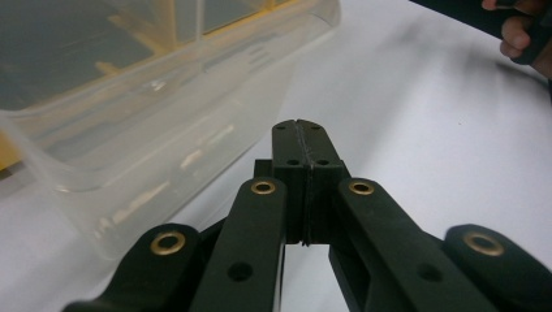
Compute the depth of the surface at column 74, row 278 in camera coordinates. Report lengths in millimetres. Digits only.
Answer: 123
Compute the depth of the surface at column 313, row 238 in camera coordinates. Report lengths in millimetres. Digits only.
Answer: 90
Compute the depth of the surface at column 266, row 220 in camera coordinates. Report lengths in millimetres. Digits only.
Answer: 65
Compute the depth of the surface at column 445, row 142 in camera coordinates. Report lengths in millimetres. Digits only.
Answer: 240
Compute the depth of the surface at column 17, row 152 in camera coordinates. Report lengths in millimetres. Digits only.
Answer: 146
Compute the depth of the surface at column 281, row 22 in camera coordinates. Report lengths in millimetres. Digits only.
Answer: 290
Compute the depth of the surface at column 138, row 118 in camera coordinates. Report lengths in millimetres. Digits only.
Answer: 189
